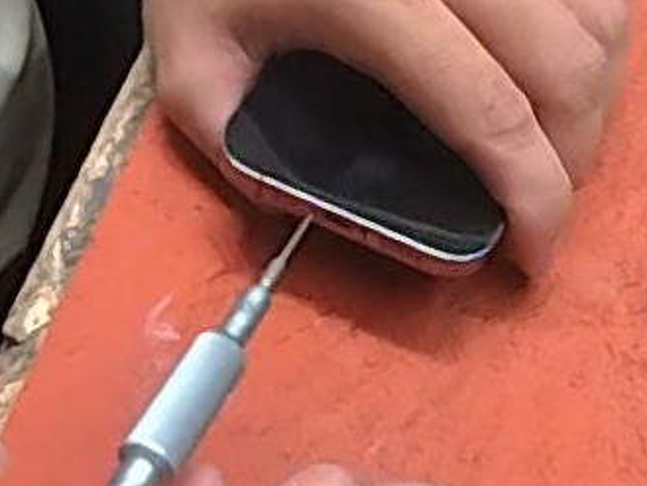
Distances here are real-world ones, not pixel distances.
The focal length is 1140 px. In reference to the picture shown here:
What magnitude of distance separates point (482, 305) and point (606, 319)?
33 millimetres

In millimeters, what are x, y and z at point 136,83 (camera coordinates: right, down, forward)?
(-51, -44, 320)

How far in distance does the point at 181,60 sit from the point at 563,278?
11.3 centimetres

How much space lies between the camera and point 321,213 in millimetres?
268

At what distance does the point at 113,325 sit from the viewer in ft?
0.92

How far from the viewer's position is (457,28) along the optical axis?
264mm

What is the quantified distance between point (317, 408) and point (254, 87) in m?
0.08

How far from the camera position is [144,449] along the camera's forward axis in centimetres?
20.6

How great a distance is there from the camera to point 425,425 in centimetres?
27.3

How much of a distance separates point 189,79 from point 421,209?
0.07 m

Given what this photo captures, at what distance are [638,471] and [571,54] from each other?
0.10 metres

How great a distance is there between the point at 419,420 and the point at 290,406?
0.103 feet

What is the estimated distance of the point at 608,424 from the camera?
27.7 cm

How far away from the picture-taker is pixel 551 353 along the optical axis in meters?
0.28

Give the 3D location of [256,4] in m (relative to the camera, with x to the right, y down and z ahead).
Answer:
(-0.016, -0.057, 0.273)

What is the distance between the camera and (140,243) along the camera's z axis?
29.1 cm

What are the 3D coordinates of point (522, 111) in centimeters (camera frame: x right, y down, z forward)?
(4.6, -3.1, 26.3)

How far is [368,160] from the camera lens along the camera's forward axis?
0.892 feet
